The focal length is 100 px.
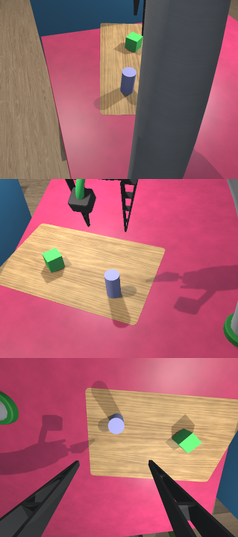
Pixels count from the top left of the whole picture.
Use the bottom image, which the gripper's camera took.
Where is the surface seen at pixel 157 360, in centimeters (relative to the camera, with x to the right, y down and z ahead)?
(9.3, -20.9, 24.9)

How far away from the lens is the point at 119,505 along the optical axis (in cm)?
48.2

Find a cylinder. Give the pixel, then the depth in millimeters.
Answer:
(116, 424), 243 millimeters

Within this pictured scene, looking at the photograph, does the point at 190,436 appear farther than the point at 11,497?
No

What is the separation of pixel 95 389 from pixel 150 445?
0.23 meters

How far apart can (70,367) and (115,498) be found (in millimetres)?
485

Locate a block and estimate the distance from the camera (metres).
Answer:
(186, 440), 0.289 metres

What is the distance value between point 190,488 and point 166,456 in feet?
0.66

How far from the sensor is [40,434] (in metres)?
0.33

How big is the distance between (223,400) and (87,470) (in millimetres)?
476

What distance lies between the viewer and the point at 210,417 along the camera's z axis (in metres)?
0.31

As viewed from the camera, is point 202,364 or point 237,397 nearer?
point 202,364

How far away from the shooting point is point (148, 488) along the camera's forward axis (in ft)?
1.42

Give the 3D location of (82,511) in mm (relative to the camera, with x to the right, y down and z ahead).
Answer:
(-178, 310, 503)

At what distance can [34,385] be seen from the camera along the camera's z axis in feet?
0.90

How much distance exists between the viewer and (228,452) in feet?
1.76

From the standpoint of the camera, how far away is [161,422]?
1.028ft

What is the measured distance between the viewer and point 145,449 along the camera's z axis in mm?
353

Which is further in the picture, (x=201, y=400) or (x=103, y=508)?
(x=103, y=508)
